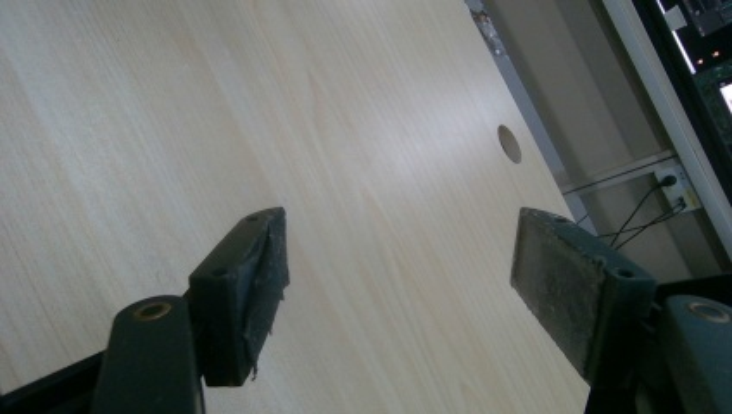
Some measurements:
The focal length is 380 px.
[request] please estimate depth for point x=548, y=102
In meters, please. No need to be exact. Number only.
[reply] 1.53
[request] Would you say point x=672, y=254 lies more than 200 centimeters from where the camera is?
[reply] no
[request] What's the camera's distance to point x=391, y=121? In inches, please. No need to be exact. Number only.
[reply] 12
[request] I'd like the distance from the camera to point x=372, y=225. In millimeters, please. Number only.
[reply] 251
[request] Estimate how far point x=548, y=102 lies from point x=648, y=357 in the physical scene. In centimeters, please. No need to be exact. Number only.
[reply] 168
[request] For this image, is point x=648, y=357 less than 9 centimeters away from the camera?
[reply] yes
